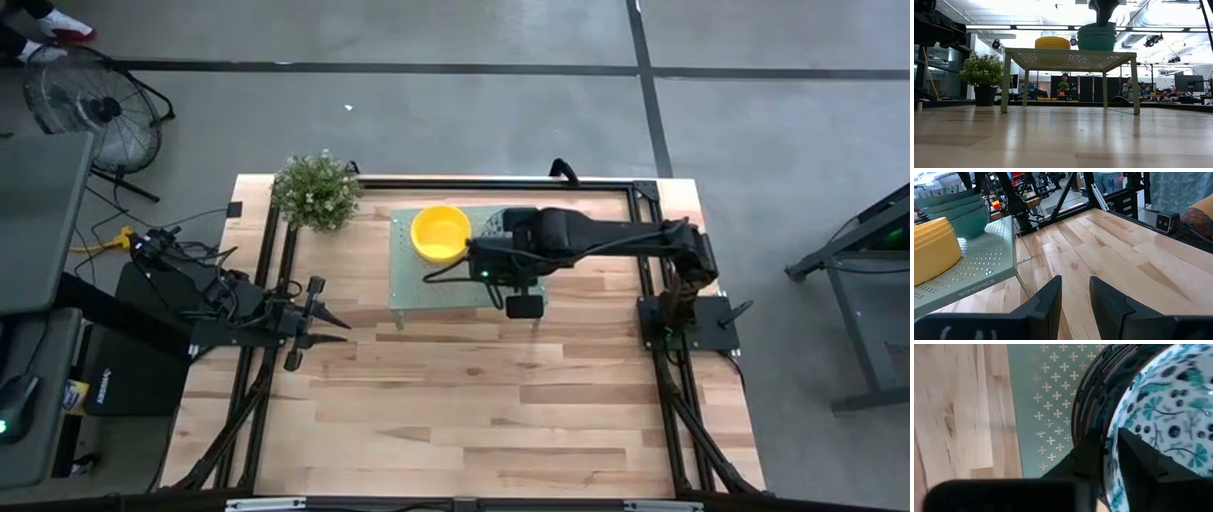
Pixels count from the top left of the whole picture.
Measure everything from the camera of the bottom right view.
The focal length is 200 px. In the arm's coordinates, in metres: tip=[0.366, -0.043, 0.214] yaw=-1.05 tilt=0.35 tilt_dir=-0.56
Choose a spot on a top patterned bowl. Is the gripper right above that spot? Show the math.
Top patterned bowl: pixel (1198, 407)
Where the gripper would land: (1054, 387)
Gap right in the image ≈ 0.076 m
Gap up in the image ≈ 0.007 m, ignoring height (the point only appears below the landing spot because of the viewpoint)
Image right, in the arm's axes = (cos(yaw), sin(yaw)) = (cos(-1.05), sin(-1.05)) = (0.498, -0.867)
Image up, in the arm's axes = (-sin(yaw), cos(yaw)) = (0.867, 0.498)
Move = gap right × image right + gap up × image up = 0.076 × (0.498, -0.867) + 0.007 × (0.867, 0.498) = (0.044, -0.062) m
New position = tip + move = (0.366, -0.043) + (0.044, -0.062) = (0.410, -0.105) m
Distance to move = √(0.044² + (-0.062)²) = 0.076 m
Lined up (within 0.02 m)? 0.076 ≥ 0.02, so no
